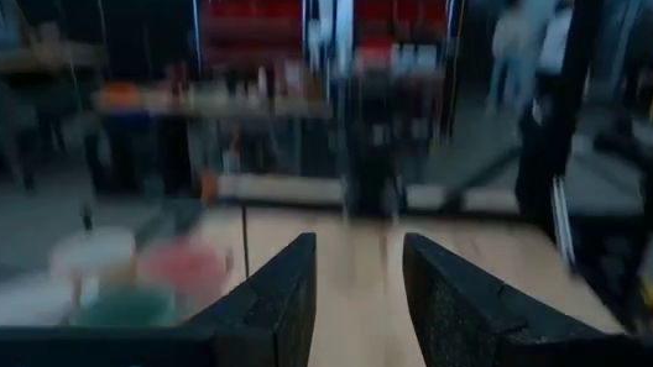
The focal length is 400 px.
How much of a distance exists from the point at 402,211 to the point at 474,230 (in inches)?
6.06

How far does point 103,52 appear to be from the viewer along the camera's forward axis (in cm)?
336.6

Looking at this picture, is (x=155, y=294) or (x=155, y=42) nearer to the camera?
(x=155, y=294)

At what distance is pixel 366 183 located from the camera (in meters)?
0.875

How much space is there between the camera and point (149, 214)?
2.934m

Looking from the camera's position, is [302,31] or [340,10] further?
[302,31]

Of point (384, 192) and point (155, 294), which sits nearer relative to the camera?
point (155, 294)

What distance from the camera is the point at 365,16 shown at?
311.8 cm

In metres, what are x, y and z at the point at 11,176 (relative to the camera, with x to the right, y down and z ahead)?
(-2.550, -0.060, 3.237)

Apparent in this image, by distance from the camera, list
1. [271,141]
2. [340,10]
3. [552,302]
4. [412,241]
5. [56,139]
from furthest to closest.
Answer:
[56,139] > [271,141] > [340,10] > [552,302] > [412,241]

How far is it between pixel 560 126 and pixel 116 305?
794 millimetres

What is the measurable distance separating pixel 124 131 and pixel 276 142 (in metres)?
1.162

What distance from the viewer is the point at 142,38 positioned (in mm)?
3375

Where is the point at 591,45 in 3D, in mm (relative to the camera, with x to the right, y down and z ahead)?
(479, -250, 712)

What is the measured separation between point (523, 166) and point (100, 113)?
311.5 centimetres

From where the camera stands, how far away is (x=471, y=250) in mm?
756

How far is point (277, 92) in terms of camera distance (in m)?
3.040

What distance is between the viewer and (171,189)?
3.185 meters

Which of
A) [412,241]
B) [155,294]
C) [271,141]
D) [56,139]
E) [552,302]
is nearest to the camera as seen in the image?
[412,241]

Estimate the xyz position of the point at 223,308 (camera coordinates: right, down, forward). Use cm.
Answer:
(-1.7, 2.1, 6.6)

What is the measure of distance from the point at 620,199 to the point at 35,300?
109.1 centimetres

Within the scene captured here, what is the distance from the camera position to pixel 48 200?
3.145 meters

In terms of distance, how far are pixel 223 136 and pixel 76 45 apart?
4.981 feet
